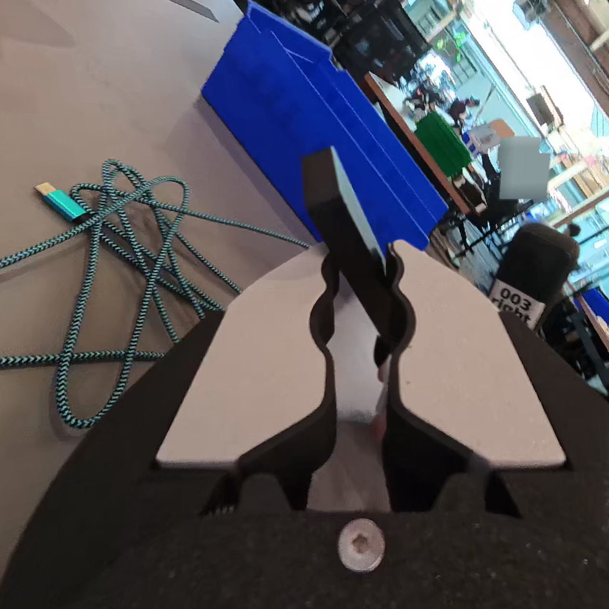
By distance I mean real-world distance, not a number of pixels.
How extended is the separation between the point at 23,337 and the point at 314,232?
27.8 cm

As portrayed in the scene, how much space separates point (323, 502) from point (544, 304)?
19.7 cm

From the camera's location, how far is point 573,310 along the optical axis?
256.3 centimetres

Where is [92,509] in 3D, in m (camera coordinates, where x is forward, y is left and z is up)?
(0.065, 0.029, -0.029)

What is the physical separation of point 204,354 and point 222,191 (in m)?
0.289

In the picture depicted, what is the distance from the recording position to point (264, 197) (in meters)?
0.394

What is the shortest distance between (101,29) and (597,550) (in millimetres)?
459

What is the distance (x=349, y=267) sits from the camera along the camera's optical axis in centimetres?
11.8

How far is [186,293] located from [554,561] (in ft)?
0.773

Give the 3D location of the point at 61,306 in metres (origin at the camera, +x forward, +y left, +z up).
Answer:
(0.210, 0.113, 0.002)

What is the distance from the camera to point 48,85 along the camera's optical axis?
276 millimetres

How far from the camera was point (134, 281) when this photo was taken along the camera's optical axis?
0.243 metres

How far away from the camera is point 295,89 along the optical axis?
13.99 inches

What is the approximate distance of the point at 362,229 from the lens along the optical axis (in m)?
0.115

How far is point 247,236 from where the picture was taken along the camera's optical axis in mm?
341

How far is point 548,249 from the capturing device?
0.236 metres

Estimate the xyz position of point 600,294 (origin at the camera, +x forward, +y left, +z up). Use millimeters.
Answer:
(2571, -2193, 85)
